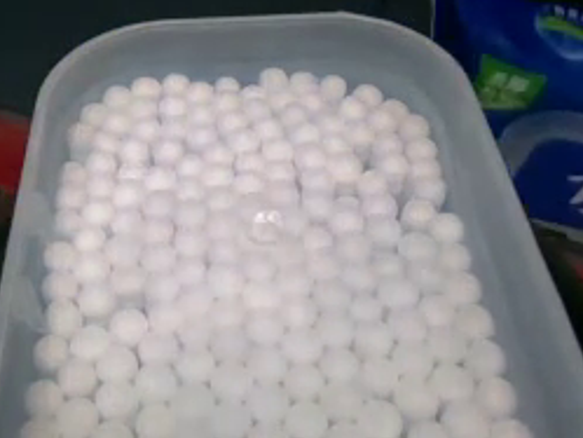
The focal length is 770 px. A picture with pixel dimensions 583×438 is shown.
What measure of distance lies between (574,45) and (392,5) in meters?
0.174

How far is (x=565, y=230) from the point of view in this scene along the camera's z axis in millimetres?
304

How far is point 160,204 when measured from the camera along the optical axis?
10.4cm

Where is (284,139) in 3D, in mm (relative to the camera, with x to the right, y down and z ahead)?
(-2, -11, 111)

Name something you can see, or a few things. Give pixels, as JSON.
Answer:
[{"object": "held tub", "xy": [286, 326]}]

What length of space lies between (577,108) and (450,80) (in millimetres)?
150

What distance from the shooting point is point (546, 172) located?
0.902 feet

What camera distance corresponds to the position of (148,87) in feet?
0.382

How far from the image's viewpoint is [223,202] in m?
0.104

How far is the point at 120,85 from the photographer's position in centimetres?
11.8

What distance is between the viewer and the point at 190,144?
0.110m

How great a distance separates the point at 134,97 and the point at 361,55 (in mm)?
35

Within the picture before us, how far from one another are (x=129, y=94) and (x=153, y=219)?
0.93 inches

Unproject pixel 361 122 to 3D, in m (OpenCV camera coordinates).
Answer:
(0.010, -0.014, 0.114)

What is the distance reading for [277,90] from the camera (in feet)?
0.385
